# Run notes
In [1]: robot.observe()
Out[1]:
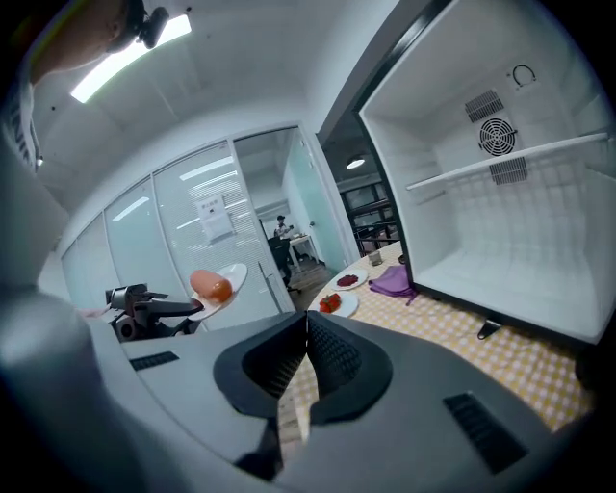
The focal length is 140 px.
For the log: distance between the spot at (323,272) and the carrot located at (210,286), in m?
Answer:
around 2.66 m
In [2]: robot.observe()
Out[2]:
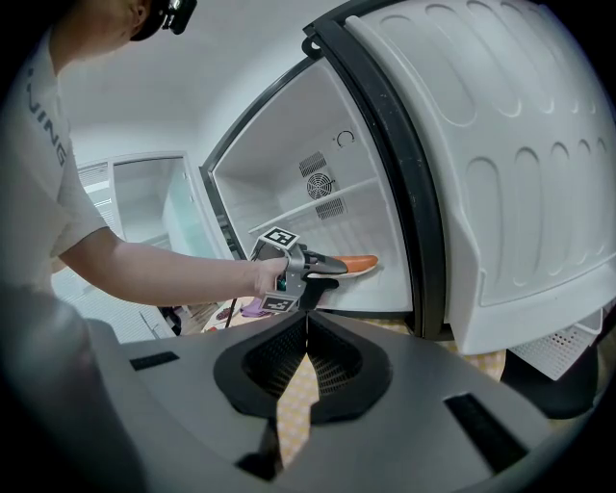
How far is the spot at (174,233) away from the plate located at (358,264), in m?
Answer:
around 3.26 m
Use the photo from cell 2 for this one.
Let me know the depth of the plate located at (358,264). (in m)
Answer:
around 0.32 m
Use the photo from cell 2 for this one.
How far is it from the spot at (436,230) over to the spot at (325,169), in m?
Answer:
around 0.33 m
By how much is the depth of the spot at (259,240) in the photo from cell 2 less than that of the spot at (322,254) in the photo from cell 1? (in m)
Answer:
2.27 m
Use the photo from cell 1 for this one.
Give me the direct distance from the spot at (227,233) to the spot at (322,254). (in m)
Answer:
around 1.61 m
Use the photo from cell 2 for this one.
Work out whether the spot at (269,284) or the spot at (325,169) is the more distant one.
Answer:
the spot at (325,169)
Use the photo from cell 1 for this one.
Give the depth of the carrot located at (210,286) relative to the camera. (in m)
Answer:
around 0.17 m
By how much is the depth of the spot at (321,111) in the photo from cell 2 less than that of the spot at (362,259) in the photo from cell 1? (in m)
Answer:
0.45 m
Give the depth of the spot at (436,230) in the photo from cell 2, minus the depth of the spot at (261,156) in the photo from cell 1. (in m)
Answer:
-2.06 m
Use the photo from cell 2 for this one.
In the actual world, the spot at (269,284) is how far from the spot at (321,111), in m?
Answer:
around 0.35 m
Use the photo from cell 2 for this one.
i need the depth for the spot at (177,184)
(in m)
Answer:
around 1.47 m
